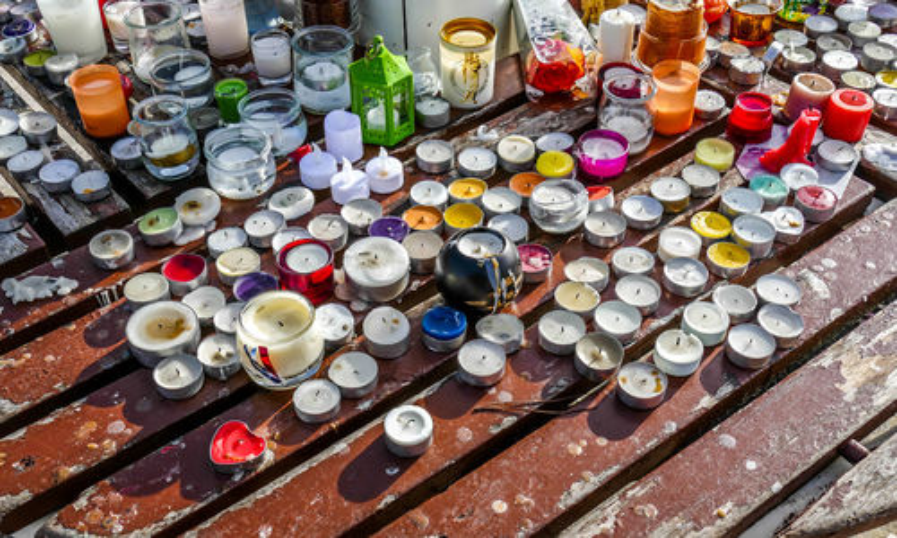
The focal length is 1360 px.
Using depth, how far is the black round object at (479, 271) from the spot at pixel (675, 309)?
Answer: 17.2 centimetres
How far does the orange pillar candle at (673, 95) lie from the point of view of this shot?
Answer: I'd say 125.9 centimetres.
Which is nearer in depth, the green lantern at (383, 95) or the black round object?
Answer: The black round object is closer to the camera.
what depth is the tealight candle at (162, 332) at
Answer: About 105.4 centimetres from the camera.
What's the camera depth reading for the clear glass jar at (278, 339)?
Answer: Estimated at 100.1 centimetres.
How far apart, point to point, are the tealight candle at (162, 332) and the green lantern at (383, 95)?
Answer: Roughly 31.5 centimetres.
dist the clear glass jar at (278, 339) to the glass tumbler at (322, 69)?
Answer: Close to 37.5 centimetres.
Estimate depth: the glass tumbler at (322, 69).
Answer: About 128.7 centimetres from the camera.
